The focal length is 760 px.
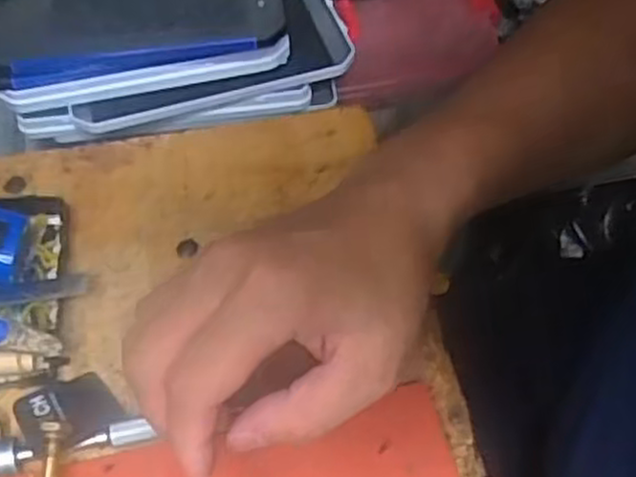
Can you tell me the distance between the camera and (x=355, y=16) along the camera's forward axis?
0.55m

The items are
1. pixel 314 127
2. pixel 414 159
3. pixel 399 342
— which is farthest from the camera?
pixel 314 127

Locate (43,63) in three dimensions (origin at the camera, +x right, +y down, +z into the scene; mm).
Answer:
(-154, -98, 420)

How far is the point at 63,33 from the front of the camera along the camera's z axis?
431mm

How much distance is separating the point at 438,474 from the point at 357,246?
0.12 meters

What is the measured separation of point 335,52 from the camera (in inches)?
18.56

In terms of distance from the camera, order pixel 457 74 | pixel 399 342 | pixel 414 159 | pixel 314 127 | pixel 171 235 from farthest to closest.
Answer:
pixel 457 74 > pixel 314 127 > pixel 171 235 > pixel 414 159 > pixel 399 342

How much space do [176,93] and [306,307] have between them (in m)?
0.23

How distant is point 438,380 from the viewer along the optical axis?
362mm

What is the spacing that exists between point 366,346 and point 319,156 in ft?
0.58

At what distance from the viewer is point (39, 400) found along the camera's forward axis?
341mm

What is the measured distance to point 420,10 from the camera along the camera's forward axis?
54.8cm

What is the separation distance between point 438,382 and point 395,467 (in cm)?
4.8

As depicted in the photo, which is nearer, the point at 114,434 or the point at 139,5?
the point at 114,434

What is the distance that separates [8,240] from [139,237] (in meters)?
0.07

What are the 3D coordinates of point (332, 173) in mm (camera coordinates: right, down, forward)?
(8, -36, 426)

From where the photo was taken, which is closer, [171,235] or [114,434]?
[114,434]

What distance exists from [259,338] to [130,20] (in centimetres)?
25.3

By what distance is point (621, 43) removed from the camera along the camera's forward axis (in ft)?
1.25

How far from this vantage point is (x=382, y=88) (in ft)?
1.66

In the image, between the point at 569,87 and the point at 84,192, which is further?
the point at 84,192

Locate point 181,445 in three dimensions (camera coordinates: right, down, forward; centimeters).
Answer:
(-4.8, 7.3, 26.2)

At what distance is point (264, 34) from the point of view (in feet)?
1.42
